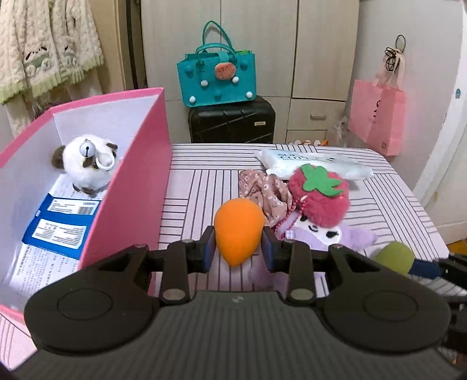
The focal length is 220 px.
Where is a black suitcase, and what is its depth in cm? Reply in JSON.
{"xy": [244, 122], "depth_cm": 85.7}
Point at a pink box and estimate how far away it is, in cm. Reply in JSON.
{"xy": [132, 119], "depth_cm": 28.2}
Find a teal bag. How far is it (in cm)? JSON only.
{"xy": [222, 77], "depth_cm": 75.2}
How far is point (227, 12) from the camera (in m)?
0.744
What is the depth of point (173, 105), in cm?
99.3
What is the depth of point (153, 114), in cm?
20.8
